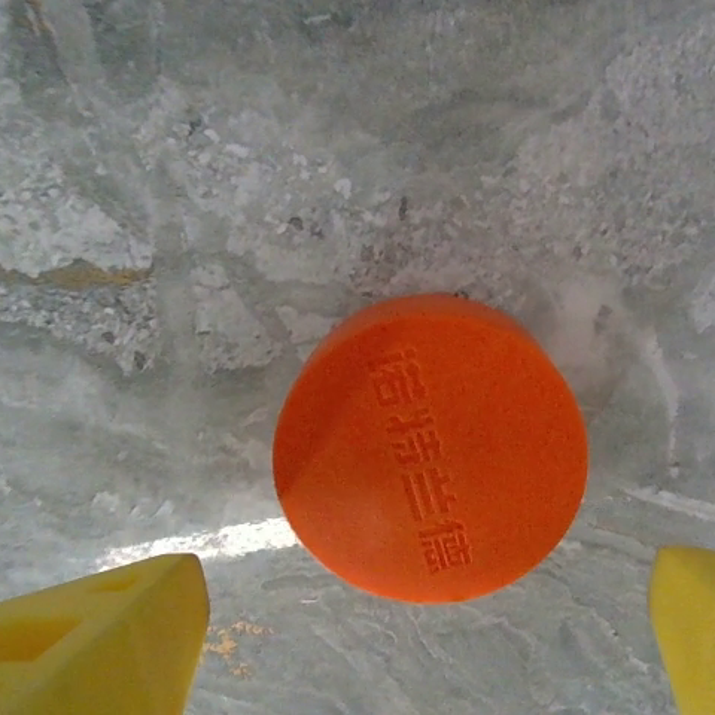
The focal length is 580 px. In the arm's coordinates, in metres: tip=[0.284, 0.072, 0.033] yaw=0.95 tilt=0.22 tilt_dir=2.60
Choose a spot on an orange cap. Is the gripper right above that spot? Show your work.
Orange cap: at (431, 447)
Spot straight below the gripper: (428, 567)
Gap right in the picture ≈ 0.001 m
Gap up in the picture ≈ 0.021 m
Picture right, in the arm's axes = (cos(yaw), sin(yaw)) = (cos(0.95), sin(0.95)) = (0.582, 0.813)
Picture up, in the arm's axes = (-sin(yaw), cos(yaw)) = (-0.813, 0.582)
Move = gap right · picture right + gap up · picture up = 0.001 · (0.582, 0.813) + 0.021 · (-0.813, 0.582) = (-0.016, 0.013) m
Target = tip + move = (0.284, 0.072) + (-0.016, 0.013) = (0.268, 0.085) m
Distance to move = √((-0.016)² + 0.013²) = 0.021 m
Lined up (within 0.02 m)? 0.021 ≥ 0.02, so no
